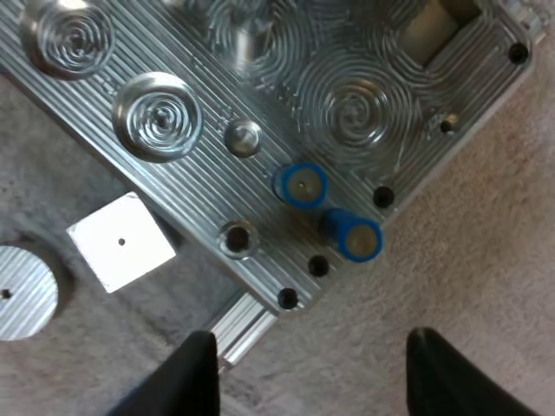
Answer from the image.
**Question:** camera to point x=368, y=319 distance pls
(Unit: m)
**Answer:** 0.321 m

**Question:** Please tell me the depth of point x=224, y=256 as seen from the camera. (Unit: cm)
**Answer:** 25.1 cm

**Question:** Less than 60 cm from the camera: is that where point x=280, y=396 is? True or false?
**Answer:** true

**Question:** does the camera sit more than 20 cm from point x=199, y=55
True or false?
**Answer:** true

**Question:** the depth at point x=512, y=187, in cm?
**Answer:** 32.3 cm

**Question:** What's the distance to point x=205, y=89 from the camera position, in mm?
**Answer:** 243 mm

